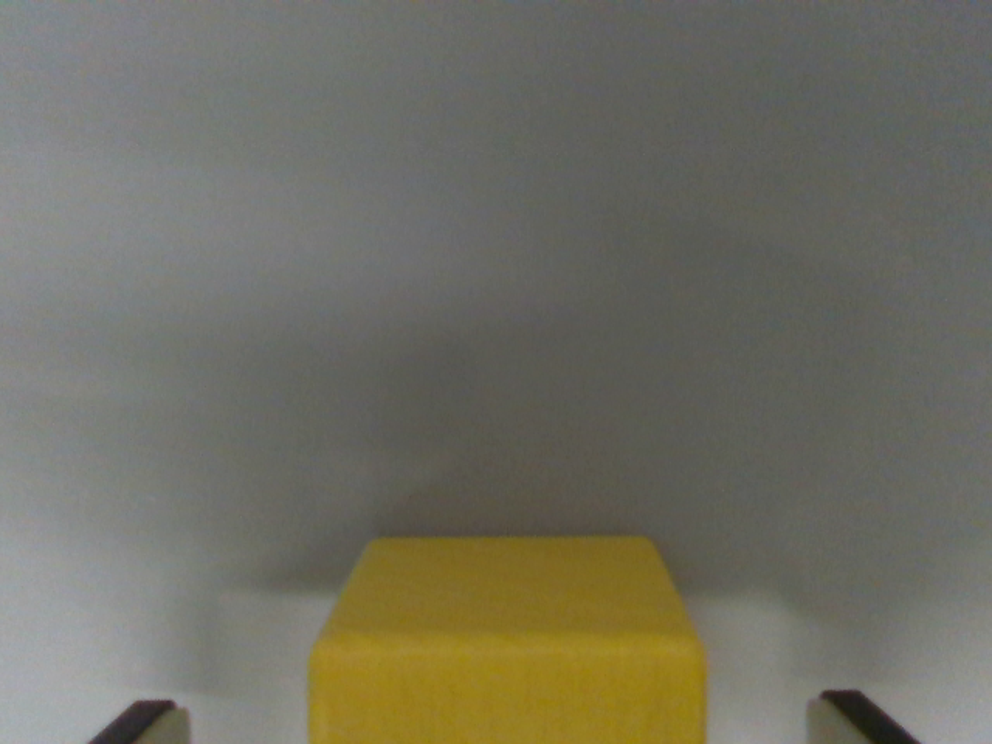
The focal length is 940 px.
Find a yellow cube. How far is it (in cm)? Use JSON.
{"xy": [456, 639], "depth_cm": 10.3}
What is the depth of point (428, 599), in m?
0.114
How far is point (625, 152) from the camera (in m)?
0.135
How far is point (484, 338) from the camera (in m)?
0.138
